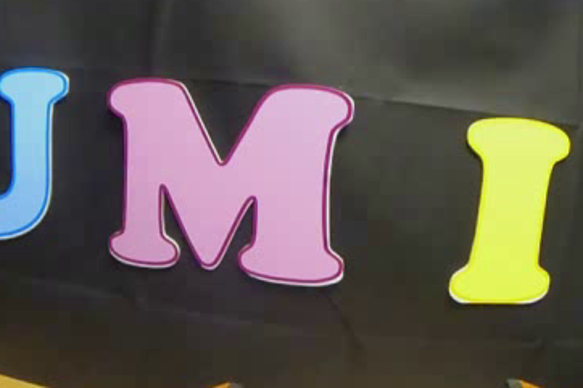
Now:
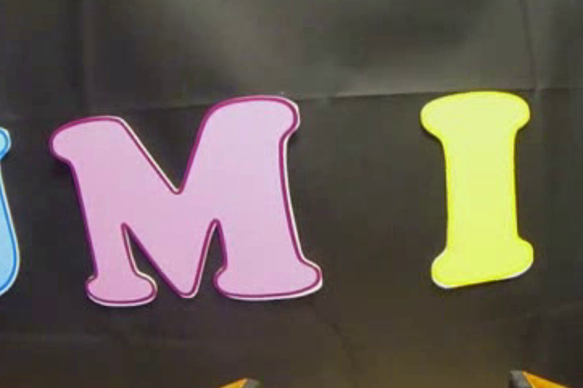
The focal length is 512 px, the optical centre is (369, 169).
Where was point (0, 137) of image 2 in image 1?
[60, 82]
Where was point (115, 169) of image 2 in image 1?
[165, 132]
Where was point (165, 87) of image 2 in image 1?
[228, 63]
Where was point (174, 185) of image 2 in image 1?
[220, 157]
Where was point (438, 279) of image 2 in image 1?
[455, 292]
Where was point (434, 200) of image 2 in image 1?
[464, 215]
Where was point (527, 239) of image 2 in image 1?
[546, 268]
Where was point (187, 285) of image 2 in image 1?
[210, 257]
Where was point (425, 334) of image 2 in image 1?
[431, 344]
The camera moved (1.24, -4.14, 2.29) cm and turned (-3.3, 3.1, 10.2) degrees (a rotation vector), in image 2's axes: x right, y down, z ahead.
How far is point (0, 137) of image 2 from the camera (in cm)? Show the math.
In image 1: (60, 82)
Lens distortion: too large to triangulate
Estimated depth ≈ 60.1 cm
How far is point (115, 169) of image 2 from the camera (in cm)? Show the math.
In image 1: (165, 132)
Lens distortion: too large to triangulate
Estimated depth ≈ 63.7 cm
